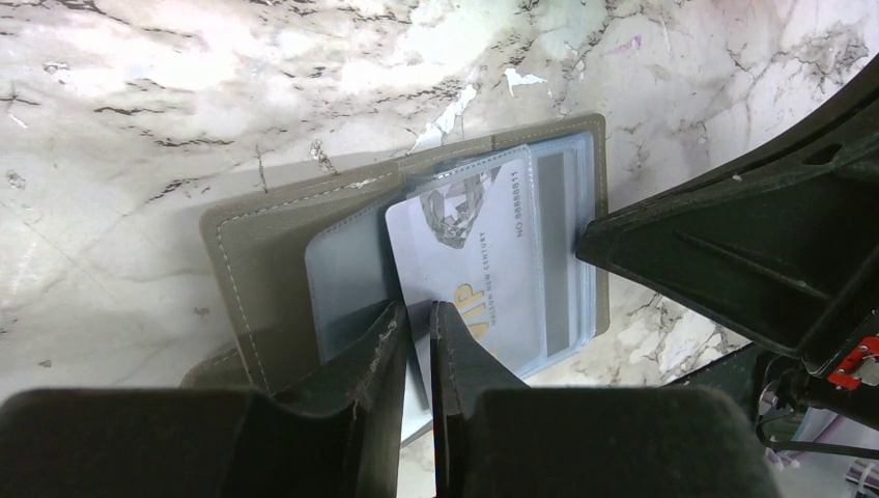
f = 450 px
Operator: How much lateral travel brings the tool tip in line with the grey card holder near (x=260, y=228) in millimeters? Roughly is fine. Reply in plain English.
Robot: It comes to 45 mm to the left.
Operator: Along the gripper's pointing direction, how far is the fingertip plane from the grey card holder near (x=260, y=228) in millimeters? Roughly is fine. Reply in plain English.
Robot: It's 8 mm.
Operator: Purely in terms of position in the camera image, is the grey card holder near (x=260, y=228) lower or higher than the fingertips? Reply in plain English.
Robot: The grey card holder near (x=260, y=228) is higher in the camera image.
